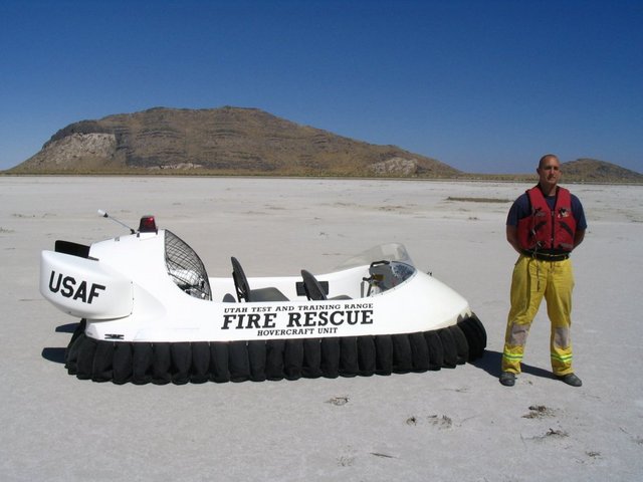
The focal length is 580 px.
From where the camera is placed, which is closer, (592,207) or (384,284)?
(384,284)

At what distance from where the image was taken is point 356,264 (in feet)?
20.3

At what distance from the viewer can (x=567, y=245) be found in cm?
433

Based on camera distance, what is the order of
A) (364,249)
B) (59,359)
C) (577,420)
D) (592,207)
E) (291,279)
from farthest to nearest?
1. (592,207)
2. (364,249)
3. (291,279)
4. (59,359)
5. (577,420)

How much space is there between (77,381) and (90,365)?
0.21m

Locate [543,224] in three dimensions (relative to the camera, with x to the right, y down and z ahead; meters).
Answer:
(1.65, -0.12, 4.33)

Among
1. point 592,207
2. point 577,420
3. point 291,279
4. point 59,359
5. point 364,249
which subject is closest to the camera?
point 577,420

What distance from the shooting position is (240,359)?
4.39m

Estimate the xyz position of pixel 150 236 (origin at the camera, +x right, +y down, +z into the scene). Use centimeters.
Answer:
(-145, -4, 489)

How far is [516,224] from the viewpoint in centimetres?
445

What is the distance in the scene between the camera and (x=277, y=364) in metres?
4.46

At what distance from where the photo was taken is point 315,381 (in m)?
4.57

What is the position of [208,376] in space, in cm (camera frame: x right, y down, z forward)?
(-86, 103, 442)

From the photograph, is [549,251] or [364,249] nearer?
[549,251]

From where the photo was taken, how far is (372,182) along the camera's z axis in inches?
1933

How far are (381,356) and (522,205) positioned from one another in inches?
63.0

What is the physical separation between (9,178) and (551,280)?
172 feet

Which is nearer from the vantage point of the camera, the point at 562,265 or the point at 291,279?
the point at 562,265

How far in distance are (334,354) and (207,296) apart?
1368 millimetres

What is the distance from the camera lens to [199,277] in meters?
5.20

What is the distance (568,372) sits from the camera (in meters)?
4.61

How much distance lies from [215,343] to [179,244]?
128cm

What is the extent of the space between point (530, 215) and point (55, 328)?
4.66 m
